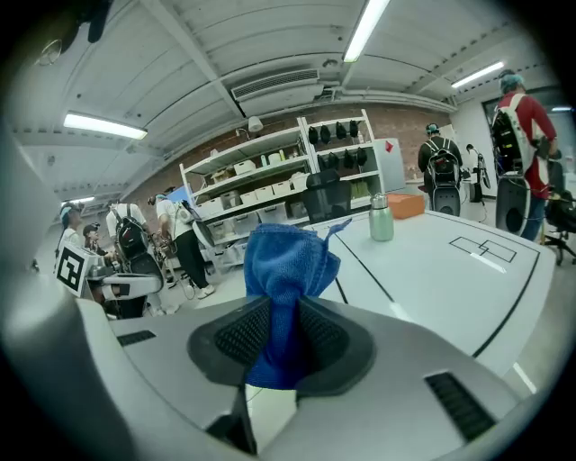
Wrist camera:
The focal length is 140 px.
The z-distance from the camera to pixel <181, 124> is 1831 mm.
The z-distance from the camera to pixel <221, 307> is 76 mm.
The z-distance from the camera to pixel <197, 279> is 1757 mm.
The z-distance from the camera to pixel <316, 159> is 1773 mm.
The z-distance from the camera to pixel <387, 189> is 1853 mm.
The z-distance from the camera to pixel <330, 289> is 267 mm.
